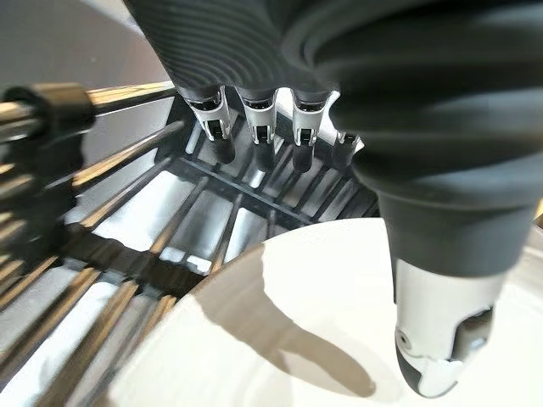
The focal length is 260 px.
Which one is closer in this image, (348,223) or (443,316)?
(443,316)

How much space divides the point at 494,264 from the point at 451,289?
0.035 feet

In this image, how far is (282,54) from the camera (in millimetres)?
66

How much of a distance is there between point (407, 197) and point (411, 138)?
12mm

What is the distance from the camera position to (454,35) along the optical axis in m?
0.04

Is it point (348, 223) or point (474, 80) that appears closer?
point (474, 80)

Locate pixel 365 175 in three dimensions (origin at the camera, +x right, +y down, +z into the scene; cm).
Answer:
(2.1, -1.0, 6.3)

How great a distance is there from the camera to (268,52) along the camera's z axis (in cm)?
6.7

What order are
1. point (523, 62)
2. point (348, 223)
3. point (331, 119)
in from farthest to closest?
point (348, 223) → point (331, 119) → point (523, 62)

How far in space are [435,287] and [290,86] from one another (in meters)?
0.07

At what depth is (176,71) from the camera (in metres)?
0.09

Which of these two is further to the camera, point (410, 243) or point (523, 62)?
point (410, 243)

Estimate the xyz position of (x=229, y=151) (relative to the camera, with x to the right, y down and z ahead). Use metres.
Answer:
(-0.034, -0.048, 0.187)

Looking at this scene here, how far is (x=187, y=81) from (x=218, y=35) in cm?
3.5

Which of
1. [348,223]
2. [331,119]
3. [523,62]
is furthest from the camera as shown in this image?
[348,223]

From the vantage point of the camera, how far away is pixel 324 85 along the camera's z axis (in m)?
0.07

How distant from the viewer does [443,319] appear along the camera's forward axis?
0.07 m

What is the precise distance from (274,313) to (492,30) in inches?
4.48

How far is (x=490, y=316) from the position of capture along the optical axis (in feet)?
0.23

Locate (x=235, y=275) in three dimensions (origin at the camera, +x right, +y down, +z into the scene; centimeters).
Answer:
(-1.8, 2.5, 11.5)

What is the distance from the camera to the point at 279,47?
6.4 centimetres

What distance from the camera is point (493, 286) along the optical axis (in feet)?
0.20
